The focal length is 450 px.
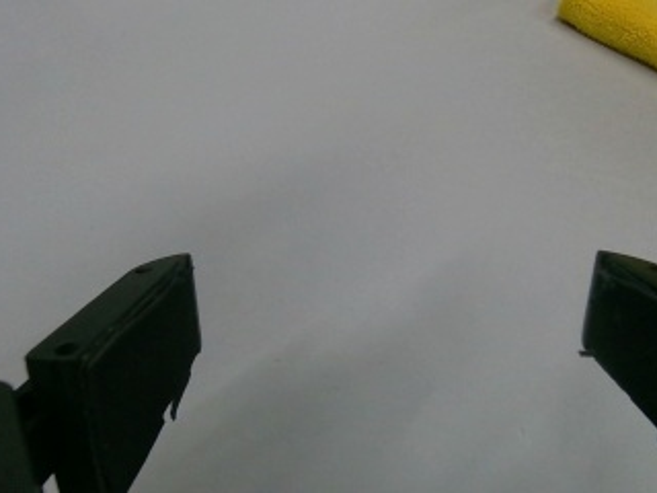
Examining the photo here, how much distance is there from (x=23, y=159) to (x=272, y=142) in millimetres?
98

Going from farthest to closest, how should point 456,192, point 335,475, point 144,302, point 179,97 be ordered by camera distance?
point 179,97, point 456,192, point 335,475, point 144,302

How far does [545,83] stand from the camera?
21.5 cm

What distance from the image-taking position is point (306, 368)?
0.437 feet

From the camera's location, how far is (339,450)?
120 millimetres

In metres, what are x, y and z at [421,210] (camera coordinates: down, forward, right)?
(-0.014, 0.168, 0.036)

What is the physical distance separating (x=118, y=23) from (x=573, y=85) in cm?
23.7

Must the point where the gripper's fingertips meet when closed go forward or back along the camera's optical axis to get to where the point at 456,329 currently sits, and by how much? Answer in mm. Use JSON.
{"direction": "forward", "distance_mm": 28}

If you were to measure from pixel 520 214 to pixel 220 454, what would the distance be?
0.432 ft

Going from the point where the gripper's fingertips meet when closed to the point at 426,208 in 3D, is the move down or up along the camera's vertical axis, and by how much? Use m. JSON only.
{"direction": "up", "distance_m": 0.022}

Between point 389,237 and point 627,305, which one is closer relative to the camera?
point 627,305

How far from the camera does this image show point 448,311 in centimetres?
14.4

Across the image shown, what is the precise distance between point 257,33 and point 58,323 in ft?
0.561

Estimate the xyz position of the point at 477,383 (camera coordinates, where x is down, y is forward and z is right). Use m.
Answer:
(0.041, 0.131, 0.044)

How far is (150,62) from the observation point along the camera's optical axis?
218 millimetres

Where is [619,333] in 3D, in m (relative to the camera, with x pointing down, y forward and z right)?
(0.016, 0.080, 0.054)

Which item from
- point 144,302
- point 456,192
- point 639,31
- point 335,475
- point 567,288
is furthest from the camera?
point 639,31

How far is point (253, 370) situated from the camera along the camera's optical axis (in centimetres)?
13.2

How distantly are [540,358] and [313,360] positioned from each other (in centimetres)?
7.0

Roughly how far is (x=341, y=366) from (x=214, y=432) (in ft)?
0.130

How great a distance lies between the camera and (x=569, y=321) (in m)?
0.143

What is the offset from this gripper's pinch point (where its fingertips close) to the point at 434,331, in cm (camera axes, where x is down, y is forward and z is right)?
(1.9, 2.7, 2.0)

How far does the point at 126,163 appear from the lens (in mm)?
180

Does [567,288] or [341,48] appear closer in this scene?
[567,288]

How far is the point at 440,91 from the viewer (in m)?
0.210

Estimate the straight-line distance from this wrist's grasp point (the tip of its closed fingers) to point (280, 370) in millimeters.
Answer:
45

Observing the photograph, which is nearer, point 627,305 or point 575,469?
point 627,305
